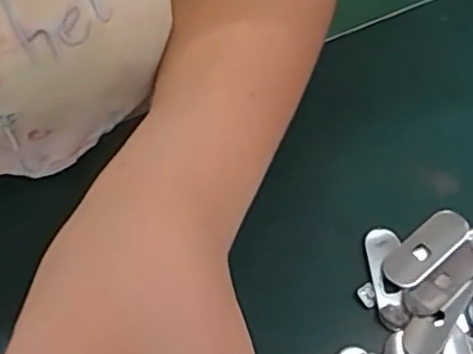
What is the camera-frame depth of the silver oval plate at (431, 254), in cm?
31.1
